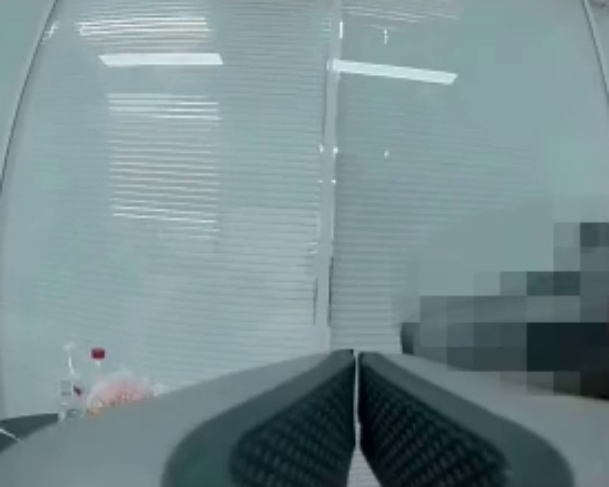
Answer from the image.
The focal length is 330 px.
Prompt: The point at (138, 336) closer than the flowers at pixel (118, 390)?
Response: no

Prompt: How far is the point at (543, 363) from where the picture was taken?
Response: about 10.5 cm

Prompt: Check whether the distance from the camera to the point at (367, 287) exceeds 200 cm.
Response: no

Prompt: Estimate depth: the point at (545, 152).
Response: about 91.6 cm

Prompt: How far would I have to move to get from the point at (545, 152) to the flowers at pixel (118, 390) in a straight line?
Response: about 128.3 cm

